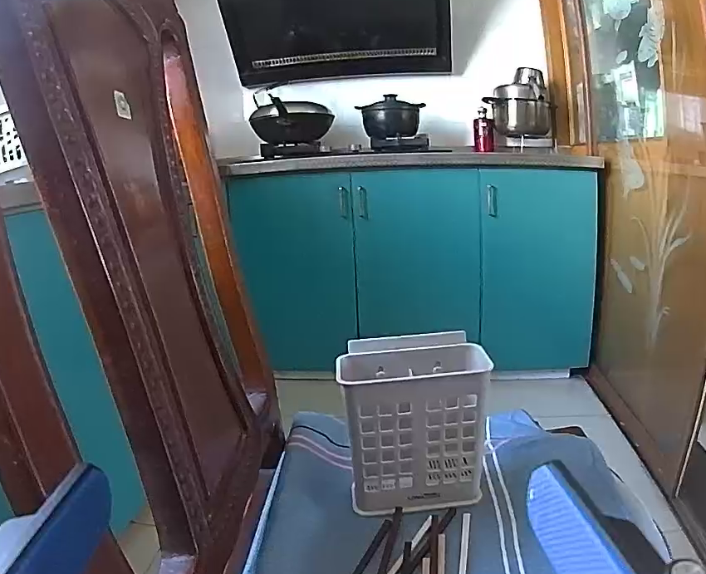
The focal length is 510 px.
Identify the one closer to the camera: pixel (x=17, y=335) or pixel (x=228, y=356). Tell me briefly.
The nearer one is pixel (x=17, y=335).
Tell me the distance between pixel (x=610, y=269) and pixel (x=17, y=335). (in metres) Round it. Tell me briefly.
Just about 1.76 m.
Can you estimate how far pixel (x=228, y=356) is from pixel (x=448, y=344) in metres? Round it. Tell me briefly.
About 0.23 m, straight-line.
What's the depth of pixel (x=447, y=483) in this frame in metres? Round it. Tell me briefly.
I'd say 0.49 m.
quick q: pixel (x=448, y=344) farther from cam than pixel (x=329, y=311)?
no
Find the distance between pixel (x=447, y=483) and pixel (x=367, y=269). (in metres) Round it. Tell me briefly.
Approximately 1.29 m.
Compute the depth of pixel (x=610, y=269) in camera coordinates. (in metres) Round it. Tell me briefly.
It's roughly 1.61 m from the lens.
